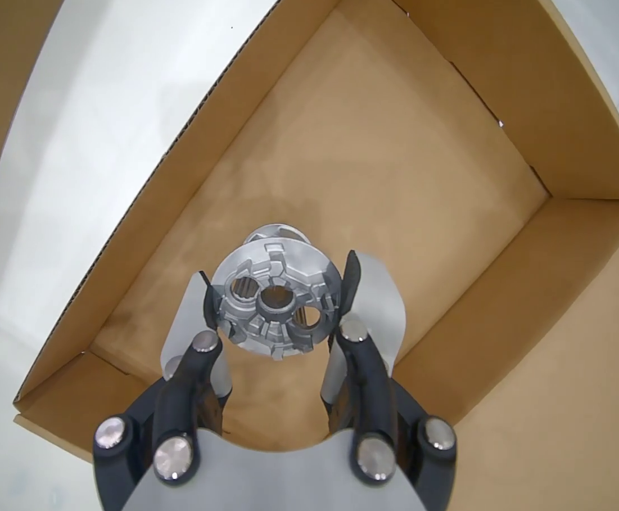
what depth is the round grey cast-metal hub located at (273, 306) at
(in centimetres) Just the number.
11

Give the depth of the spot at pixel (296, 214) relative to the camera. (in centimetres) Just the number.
19

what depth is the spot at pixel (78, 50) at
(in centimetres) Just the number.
14

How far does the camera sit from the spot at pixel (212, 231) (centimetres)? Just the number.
18

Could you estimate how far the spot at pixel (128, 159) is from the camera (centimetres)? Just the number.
16

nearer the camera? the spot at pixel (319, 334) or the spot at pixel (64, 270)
spot at pixel (319, 334)

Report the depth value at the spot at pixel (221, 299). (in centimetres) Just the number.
11

